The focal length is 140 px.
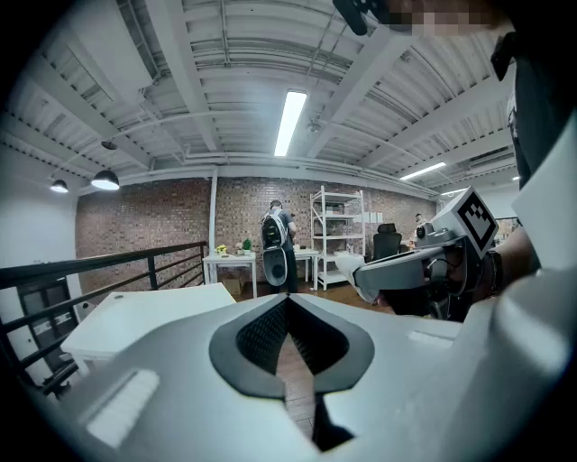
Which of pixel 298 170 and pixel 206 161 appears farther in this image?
pixel 298 170

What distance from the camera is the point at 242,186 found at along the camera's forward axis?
2.777 meters

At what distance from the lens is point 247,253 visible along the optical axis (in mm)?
2147

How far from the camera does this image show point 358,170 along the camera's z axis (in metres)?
2.965

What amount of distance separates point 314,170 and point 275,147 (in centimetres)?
149.9

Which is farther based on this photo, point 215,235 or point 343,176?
point 343,176

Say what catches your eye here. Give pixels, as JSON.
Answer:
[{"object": "tissue", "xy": [347, 267]}]

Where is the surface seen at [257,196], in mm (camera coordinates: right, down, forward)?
(-674, -696, 2837)

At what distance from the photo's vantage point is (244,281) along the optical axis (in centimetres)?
247.5

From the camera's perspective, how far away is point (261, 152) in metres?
2.836

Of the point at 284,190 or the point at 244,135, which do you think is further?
the point at 284,190

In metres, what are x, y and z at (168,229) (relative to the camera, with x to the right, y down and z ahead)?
(-2.594, 0.023, 2.366)

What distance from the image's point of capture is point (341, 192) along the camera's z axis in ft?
10.829

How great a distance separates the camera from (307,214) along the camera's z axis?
3.071 metres

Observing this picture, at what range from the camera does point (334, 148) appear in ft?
8.943

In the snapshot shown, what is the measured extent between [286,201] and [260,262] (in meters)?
1.427

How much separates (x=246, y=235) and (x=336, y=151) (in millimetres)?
2774

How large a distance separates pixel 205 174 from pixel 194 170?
0.908 ft
